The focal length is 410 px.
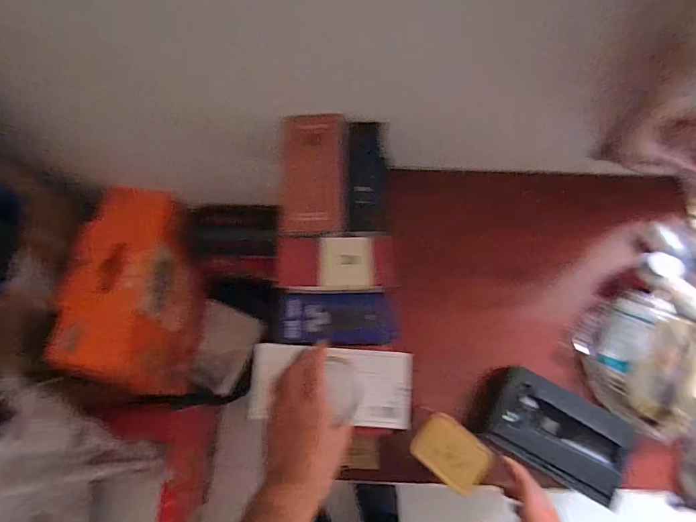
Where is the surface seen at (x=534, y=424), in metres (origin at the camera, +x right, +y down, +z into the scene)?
(0.278, 0.243, 0.618)

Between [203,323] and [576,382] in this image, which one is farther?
[203,323]

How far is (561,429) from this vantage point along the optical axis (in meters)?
0.61

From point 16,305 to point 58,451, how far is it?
0.28m

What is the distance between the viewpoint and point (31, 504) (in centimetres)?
70.0

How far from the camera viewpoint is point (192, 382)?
983 mm

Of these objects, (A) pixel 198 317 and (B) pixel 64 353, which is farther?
(A) pixel 198 317

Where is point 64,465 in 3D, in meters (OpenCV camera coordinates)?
(-0.509, 0.366, 0.742)

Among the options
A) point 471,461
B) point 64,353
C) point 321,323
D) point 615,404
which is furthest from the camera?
point 64,353

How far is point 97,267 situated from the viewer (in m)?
0.84

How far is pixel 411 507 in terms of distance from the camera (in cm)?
121.0

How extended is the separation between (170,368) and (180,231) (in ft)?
1.07

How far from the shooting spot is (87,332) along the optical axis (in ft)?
2.60

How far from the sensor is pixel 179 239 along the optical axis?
1.02 meters

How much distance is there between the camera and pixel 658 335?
62.4 cm

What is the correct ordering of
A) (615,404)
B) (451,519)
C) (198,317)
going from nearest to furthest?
(615,404)
(198,317)
(451,519)

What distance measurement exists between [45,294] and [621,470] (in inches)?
41.27

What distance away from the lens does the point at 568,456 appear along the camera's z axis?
1.962 ft

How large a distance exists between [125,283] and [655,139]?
95.4 centimetres

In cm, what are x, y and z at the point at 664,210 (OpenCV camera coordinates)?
(58.6, -9.4, 76.8)

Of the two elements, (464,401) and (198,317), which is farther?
(198,317)

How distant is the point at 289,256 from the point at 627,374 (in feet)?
1.81

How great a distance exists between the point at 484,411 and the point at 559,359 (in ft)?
0.54
